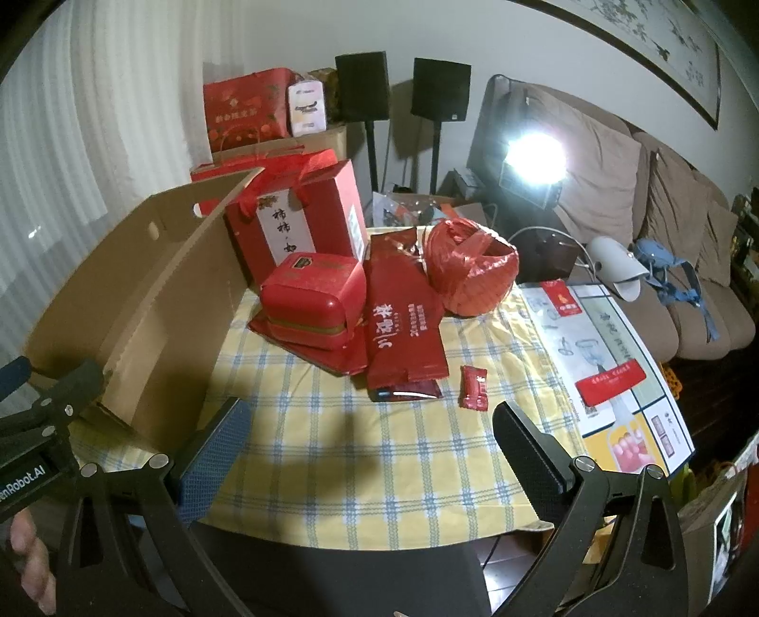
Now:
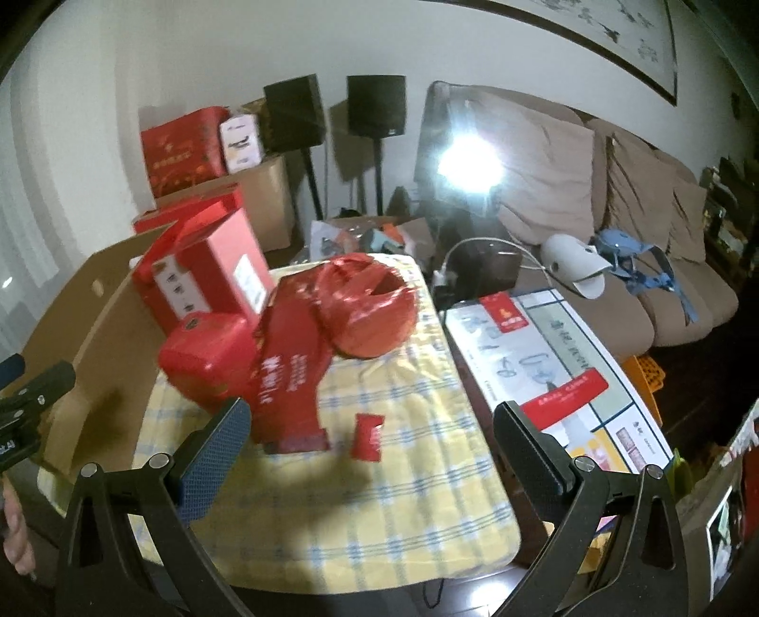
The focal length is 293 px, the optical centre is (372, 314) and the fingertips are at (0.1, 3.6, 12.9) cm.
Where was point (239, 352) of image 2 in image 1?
[357, 294]
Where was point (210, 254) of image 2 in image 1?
[333, 194]
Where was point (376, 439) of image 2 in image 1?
[482, 390]
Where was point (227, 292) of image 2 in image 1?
[343, 235]
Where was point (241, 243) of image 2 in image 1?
[351, 192]
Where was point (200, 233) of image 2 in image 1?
[318, 173]
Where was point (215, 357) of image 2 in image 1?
[340, 294]
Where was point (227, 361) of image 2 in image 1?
[349, 301]
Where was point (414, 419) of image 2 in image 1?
[511, 375]
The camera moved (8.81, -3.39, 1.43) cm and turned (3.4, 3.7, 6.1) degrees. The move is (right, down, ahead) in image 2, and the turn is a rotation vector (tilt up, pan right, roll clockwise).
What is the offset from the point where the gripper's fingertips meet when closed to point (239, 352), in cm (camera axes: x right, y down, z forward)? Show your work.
Same point in image 1: (357, 294)
Lens distortion: too large to triangulate
Depth ≈ 24.4 cm
Right of the camera ≈ -12.0 cm
Down from the camera ≈ 3.4 cm
From the fingertips = (right, down, depth) - fingertips = (-12.0, 3.4, 24.4) - (0.1, 3.6, 12.9) = (-12.1, -0.2, 11.5) cm
If I closed now, would that point be between the fingertips? no
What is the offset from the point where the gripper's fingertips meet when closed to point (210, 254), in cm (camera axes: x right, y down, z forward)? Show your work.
Same point in image 1: (333, 194)
Lens distortion: too large to triangulate
Depth ≈ 23.7 cm
Right of the camera ≈ -14.9 cm
Down from the camera ≈ -5.6 cm
From the fingertips = (right, down, depth) - fingertips = (-14.9, -5.6, 23.7) - (0.1, 3.6, 12.9) = (-15.0, -9.2, 10.8) cm
If I closed now, would that point be between the fingertips? no
